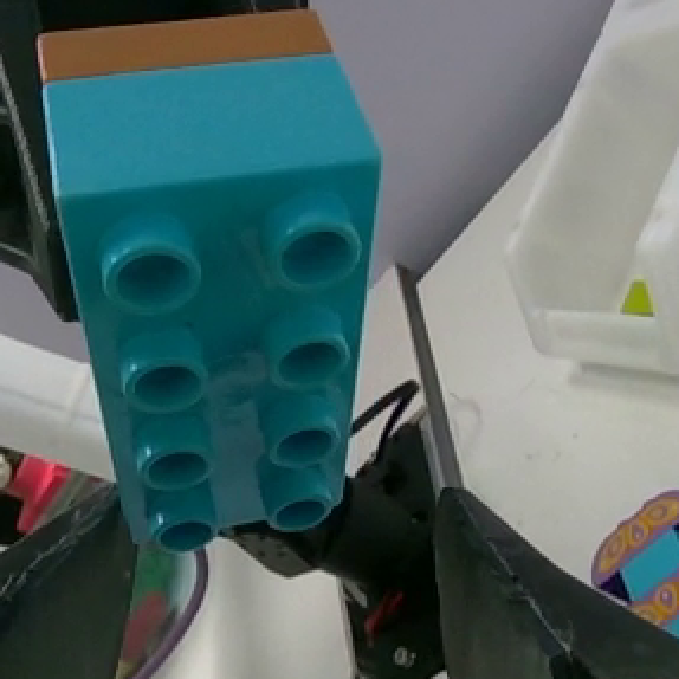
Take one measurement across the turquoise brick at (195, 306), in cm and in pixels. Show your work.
True size ~ 3.0 cm
Opposite edges: (84, 320), (366, 287)
Apparent size = sqrt((366 - 84)**2 + (320 - 287)**2) = 284 px
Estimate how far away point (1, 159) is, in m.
0.174
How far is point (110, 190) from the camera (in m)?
0.086
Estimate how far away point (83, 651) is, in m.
0.119
